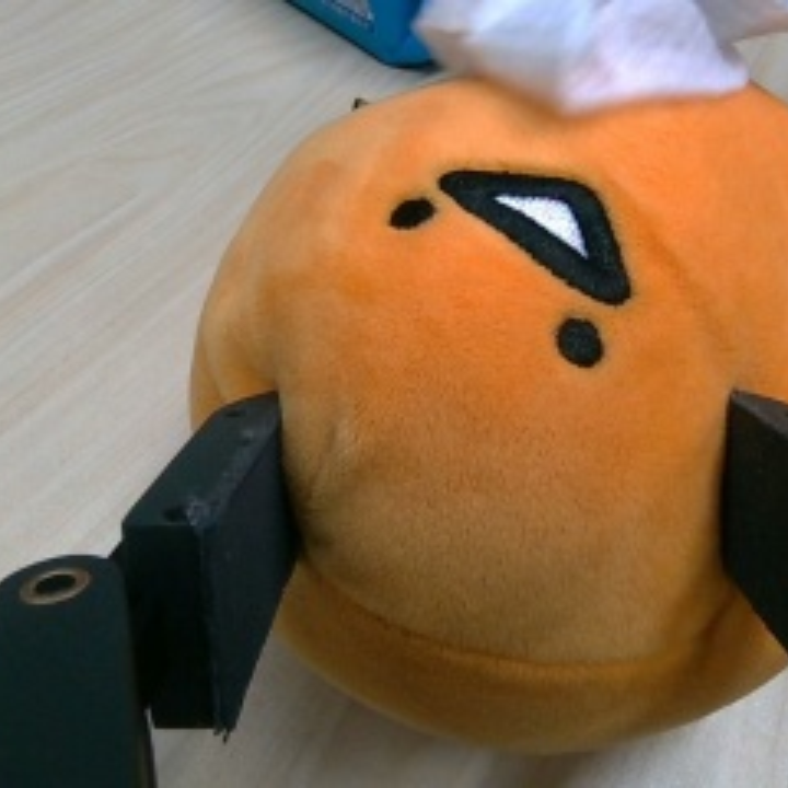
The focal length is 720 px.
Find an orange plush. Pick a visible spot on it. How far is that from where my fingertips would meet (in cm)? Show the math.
Where the fingertips would meet: at (503, 441), depth ≈ 11.4 cm
Orange plush: at (569, 428), depth ≈ 8.1 cm
Ahead = object depth - fingertip depth = 8.1 - 11.4 = -3.3 cm
Right of the fingertips ≈ 0.5 cm
Down from the fingertips ≈ -0.4 cm
Straight-line distance = √(ahead² + right² + down²) = √((-3.3)² + 0.5² + (-0.4)²) = 3.4 cm
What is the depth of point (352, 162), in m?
0.094
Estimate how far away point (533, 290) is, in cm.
8.3
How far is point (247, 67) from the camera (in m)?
0.289
